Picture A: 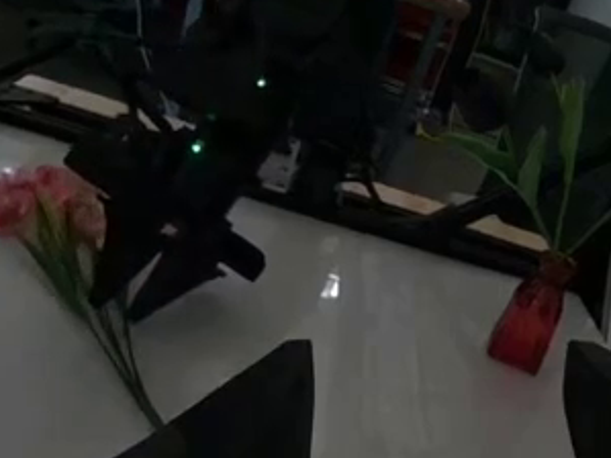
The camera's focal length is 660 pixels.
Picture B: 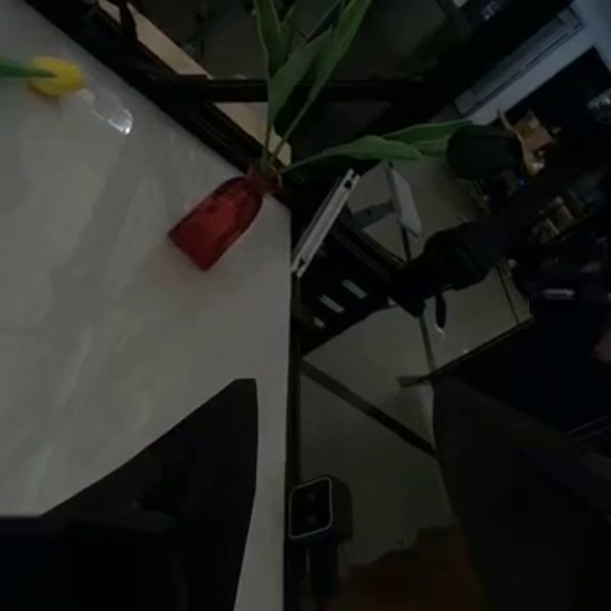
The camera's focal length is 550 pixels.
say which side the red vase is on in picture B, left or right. Left
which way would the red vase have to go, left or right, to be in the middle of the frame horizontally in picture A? Left
